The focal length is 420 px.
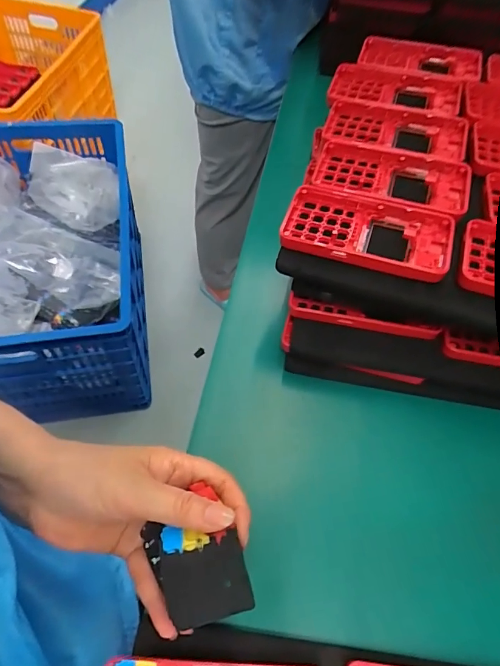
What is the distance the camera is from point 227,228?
1.093 m

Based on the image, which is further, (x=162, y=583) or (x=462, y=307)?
(x=462, y=307)

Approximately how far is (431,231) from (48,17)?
1958mm

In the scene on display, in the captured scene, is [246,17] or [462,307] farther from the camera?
[246,17]

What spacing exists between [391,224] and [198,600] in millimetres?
295

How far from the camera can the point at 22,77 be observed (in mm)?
1421

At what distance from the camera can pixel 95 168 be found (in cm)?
121.0

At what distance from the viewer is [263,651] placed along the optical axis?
24.6 centimetres

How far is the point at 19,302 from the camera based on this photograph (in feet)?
3.063

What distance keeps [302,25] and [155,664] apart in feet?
2.948

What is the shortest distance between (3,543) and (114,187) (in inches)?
47.29

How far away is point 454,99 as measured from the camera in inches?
16.52

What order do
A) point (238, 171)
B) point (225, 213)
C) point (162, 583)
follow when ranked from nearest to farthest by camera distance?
point (162, 583) → point (238, 171) → point (225, 213)

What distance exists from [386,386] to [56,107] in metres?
1.647

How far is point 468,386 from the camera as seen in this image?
33.5 centimetres

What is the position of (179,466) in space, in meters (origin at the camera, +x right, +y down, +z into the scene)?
(-0.045, 0.086, 0.269)

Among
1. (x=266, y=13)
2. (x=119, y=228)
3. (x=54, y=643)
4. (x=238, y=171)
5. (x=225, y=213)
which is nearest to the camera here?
(x=54, y=643)

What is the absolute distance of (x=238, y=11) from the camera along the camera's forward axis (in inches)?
27.08

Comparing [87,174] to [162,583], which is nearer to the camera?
[162,583]

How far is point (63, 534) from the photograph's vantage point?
0.251 m

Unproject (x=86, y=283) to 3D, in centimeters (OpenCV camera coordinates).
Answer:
(-37.3, -11.3, 94.6)

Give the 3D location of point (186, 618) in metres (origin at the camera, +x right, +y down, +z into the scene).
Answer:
(-0.033, 0.151, 0.219)

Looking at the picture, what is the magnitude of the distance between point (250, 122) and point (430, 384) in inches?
27.49
